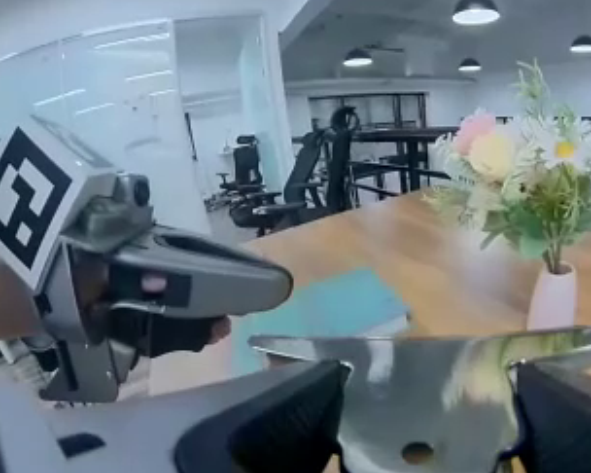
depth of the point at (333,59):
5.00 m.
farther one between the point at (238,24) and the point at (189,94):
The point at (189,94).
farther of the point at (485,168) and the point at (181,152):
The point at (181,152).
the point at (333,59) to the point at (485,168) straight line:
5.82 m.
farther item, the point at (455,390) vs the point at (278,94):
The point at (278,94).
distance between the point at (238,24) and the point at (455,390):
3.82 m.
